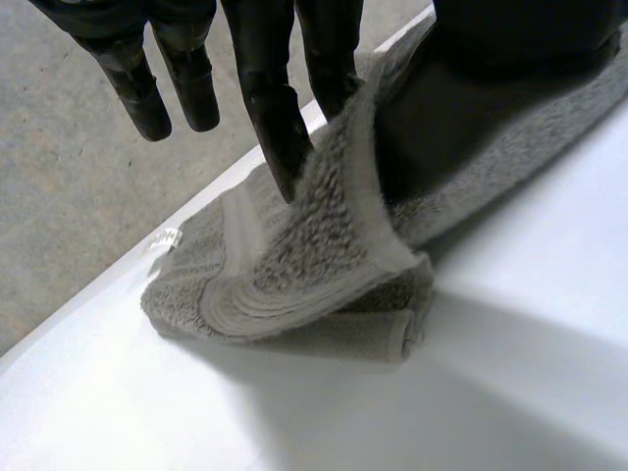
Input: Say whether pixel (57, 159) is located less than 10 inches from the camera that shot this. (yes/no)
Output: No.
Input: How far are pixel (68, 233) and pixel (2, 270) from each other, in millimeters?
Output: Straight line: 94 millimeters.
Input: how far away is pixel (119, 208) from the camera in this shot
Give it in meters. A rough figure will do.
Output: It's roughly 0.59 meters from the lens.
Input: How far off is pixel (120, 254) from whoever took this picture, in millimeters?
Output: Maybe 599 millimeters.
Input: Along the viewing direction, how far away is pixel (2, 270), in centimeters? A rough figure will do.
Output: About 53 centimeters from the camera.
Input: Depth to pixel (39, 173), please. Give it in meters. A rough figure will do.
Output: 0.53 meters, roughly.
